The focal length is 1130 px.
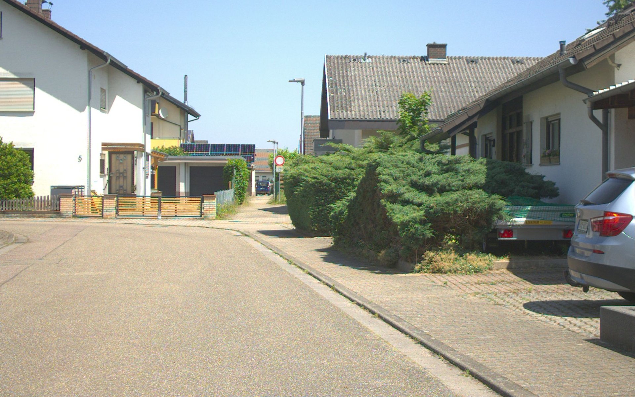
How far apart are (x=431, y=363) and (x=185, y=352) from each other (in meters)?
2.17

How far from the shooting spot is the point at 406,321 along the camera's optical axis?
489 inches

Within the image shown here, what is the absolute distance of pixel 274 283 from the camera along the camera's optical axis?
17.1 m

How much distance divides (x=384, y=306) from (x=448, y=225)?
4.88m

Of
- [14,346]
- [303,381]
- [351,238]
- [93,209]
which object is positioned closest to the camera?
[303,381]

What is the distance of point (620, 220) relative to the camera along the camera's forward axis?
475 inches

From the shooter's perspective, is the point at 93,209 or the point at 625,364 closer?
the point at 625,364

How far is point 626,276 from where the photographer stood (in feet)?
39.2

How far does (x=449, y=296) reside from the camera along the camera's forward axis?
1512cm

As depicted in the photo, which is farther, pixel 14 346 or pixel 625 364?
pixel 14 346

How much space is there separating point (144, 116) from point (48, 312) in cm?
3804

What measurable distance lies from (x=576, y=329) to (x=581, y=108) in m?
10.5

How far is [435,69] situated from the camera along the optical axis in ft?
168

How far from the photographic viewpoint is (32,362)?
9.52m

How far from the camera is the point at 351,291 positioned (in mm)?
15660

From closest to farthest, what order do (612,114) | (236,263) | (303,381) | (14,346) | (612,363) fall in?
(303,381)
(612,363)
(14,346)
(612,114)
(236,263)

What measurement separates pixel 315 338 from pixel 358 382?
241 centimetres

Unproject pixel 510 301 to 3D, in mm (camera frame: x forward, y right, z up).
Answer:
(14238, 2446, -1333)

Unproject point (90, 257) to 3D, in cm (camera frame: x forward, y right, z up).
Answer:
(2180, -432, -121)

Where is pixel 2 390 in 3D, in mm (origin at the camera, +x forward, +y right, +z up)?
(8298, -2291, -1428)

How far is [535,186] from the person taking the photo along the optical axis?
2092cm

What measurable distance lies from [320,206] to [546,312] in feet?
54.5

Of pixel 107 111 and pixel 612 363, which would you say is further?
pixel 107 111
